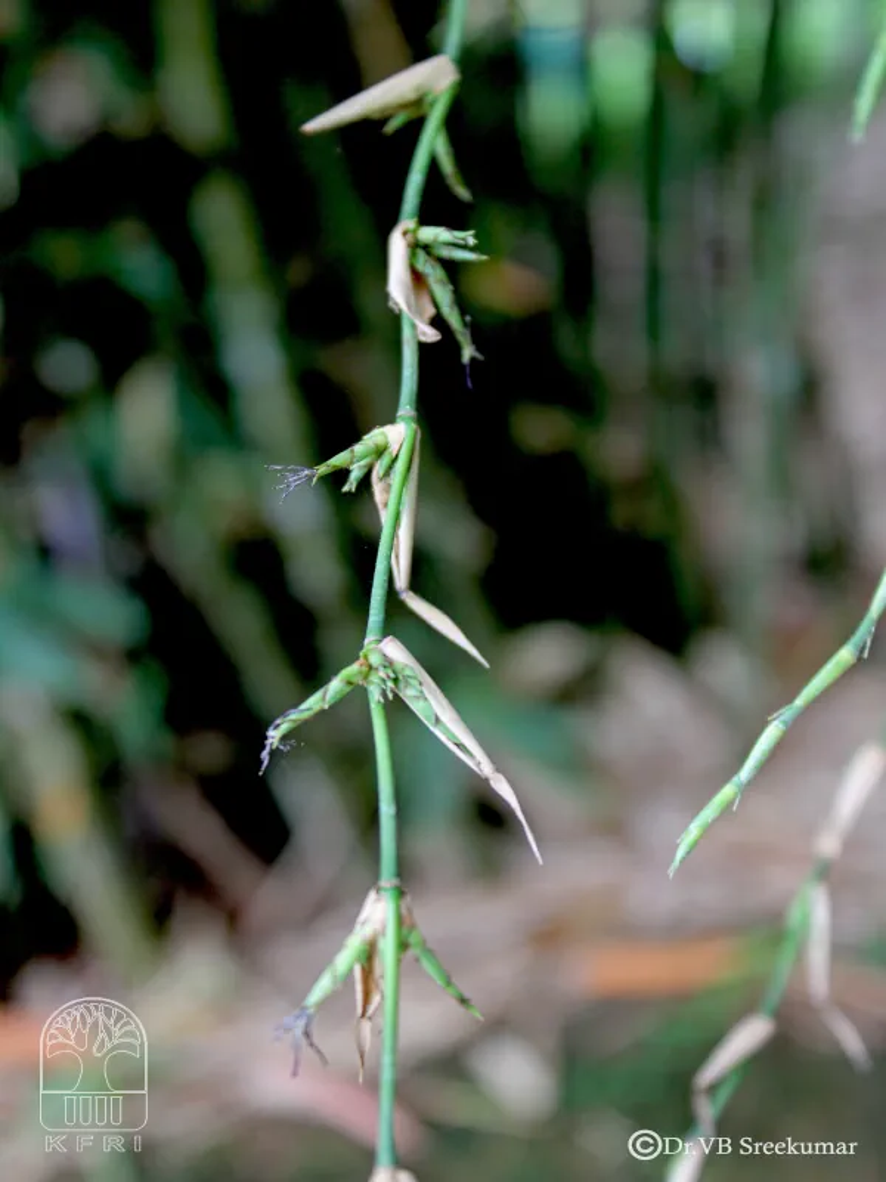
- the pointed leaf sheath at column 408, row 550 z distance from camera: 20 centimetres
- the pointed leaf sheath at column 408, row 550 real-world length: 3 centimetres
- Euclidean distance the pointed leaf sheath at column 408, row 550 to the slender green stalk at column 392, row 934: 4 centimetres
